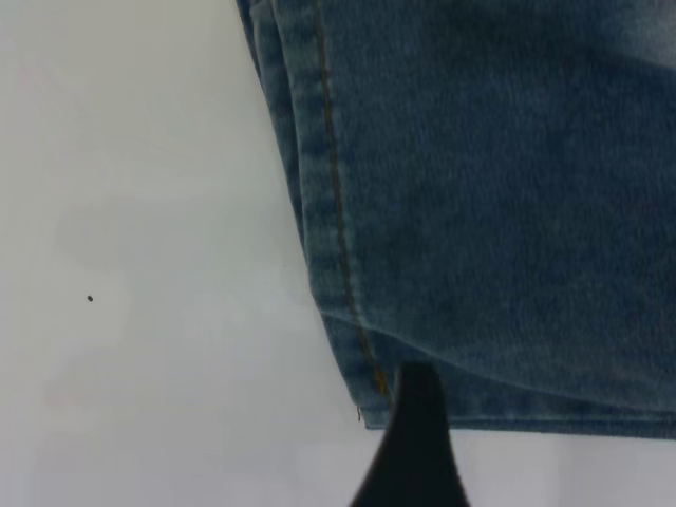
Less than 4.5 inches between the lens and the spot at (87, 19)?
No.
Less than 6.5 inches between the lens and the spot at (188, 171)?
No.
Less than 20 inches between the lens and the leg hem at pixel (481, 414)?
Yes.
